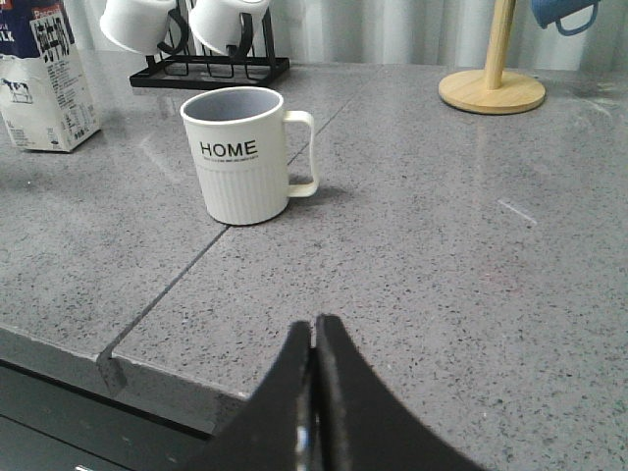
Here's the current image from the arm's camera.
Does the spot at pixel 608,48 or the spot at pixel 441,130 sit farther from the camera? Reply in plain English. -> Of the spot at pixel 608,48 and the spot at pixel 441,130, the one sitting further away is the spot at pixel 608,48.
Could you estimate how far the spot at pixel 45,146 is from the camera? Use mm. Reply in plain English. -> The range from the camera to the spot at pixel 45,146 is 564 mm.
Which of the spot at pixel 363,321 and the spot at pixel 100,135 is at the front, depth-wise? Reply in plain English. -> Between the spot at pixel 363,321 and the spot at pixel 100,135, the one that comes first in depth is the spot at pixel 363,321.
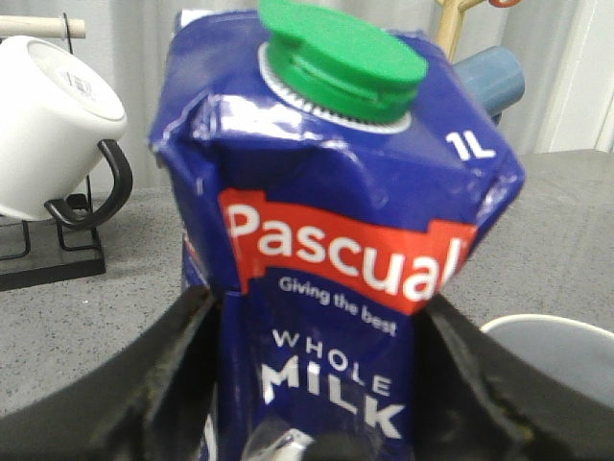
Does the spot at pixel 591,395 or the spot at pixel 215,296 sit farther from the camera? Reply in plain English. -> Of the spot at pixel 591,395 and the spot at pixel 215,296, the one sitting further away is the spot at pixel 591,395.
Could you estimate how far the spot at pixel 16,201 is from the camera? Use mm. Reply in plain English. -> The range from the camera to the spot at pixel 16,201 is 297 mm.
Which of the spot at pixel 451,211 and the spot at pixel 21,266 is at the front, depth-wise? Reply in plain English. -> Between the spot at pixel 451,211 and the spot at pixel 21,266, the one that comes first in depth is the spot at pixel 451,211.
